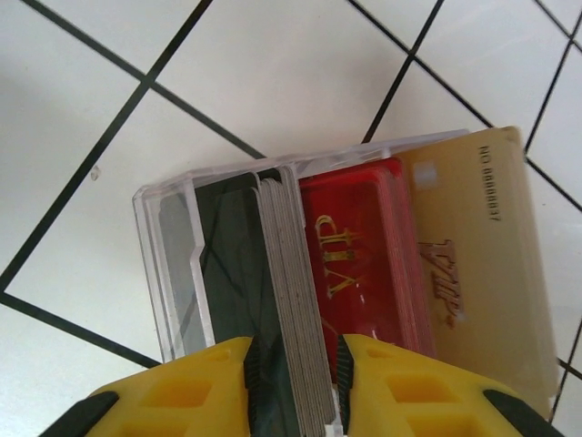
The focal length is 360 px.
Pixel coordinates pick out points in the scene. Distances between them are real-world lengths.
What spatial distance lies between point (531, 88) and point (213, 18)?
0.20 meters

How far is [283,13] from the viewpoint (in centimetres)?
17.3

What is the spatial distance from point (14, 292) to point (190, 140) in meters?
0.09

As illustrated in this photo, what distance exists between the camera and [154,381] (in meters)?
0.07

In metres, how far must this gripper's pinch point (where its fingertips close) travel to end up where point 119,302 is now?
0.09

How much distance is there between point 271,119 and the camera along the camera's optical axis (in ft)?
0.56

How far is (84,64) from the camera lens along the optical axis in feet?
0.47

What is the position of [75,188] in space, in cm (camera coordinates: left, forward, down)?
(8.5, 14.0, -1.3)

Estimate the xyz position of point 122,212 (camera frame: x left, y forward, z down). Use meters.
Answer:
(0.068, 0.145, -0.004)

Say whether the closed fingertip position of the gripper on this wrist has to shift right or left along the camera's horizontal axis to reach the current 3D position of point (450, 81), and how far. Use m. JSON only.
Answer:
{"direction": "right", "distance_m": 0.091}

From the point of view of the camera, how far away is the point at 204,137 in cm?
15.8

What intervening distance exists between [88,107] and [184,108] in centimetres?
3.7

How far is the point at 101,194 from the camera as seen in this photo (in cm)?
14.3

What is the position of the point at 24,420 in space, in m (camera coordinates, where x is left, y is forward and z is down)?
(0.098, 0.131, 0.073)

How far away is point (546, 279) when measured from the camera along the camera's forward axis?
23.0 cm

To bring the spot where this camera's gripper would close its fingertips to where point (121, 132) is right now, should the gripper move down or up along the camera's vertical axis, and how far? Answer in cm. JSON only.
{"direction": "up", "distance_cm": 7.1}

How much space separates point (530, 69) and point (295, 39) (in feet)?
0.54

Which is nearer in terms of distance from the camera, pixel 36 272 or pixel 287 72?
pixel 36 272

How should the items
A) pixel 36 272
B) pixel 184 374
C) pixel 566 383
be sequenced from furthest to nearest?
pixel 566 383 > pixel 36 272 > pixel 184 374

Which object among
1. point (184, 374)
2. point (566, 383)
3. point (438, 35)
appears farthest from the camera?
point (566, 383)

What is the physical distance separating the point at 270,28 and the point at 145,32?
57mm

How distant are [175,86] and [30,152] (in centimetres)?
6.2

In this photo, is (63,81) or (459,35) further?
(459,35)

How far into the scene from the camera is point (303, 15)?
0.581 feet

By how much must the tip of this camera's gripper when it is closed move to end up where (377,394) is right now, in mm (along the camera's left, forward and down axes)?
(-13, -31, -4)

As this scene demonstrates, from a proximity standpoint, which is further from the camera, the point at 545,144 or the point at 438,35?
the point at 545,144
